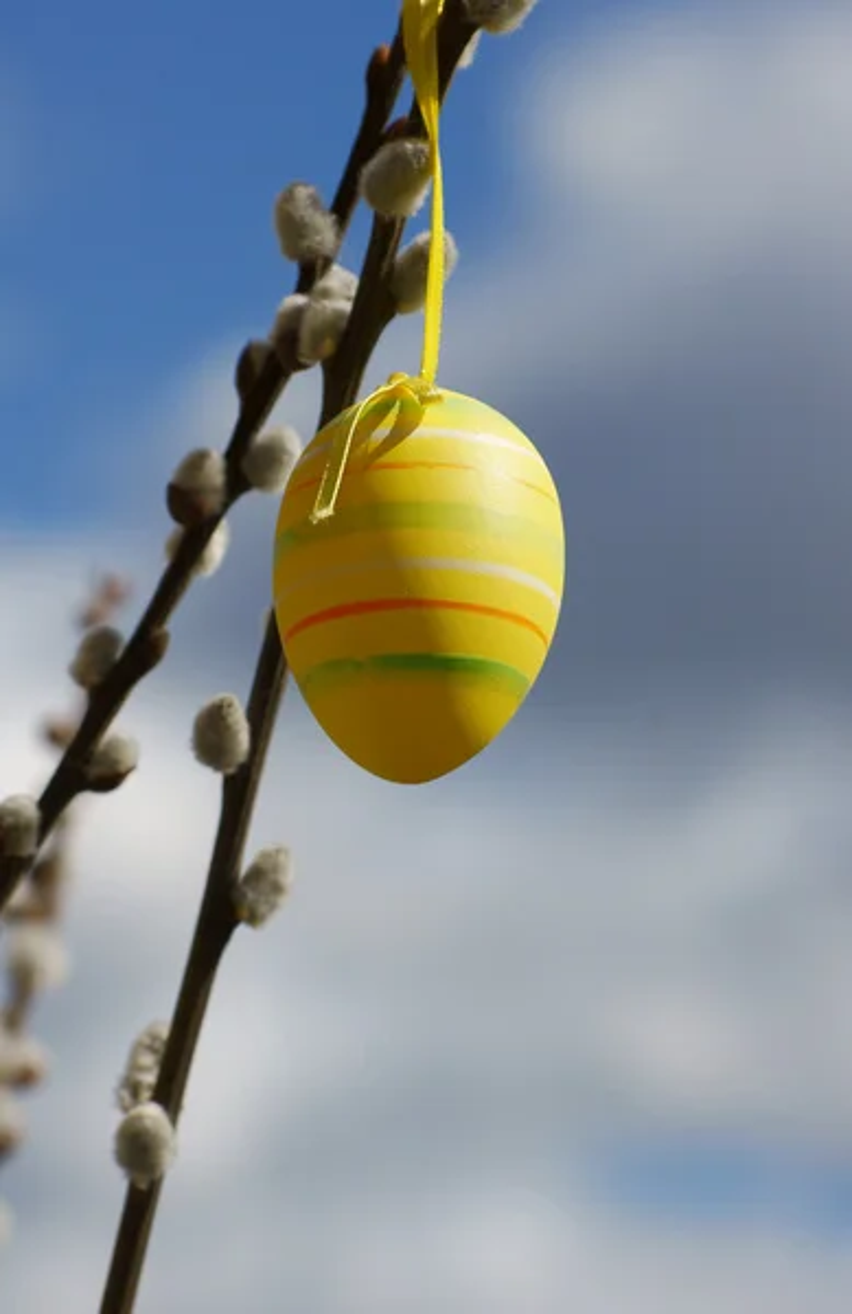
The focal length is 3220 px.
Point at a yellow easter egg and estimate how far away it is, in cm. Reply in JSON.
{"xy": [419, 583], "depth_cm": 47.6}
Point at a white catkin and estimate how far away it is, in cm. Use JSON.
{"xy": [145, 1144], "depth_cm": 49.5}
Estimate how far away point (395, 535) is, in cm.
47.6
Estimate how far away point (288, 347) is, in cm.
50.7
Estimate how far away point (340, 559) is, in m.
0.478
